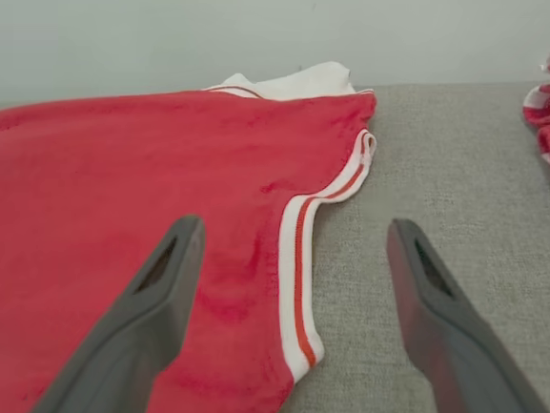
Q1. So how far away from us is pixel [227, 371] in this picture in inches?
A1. 7.0 inches

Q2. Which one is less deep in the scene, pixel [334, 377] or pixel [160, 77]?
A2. pixel [334, 377]

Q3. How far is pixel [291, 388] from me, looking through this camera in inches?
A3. 6.7 inches

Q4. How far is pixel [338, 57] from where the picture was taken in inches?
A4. 24.1 inches

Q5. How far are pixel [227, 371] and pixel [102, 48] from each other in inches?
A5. 24.1 inches

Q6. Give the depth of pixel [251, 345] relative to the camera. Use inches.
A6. 7.4 inches

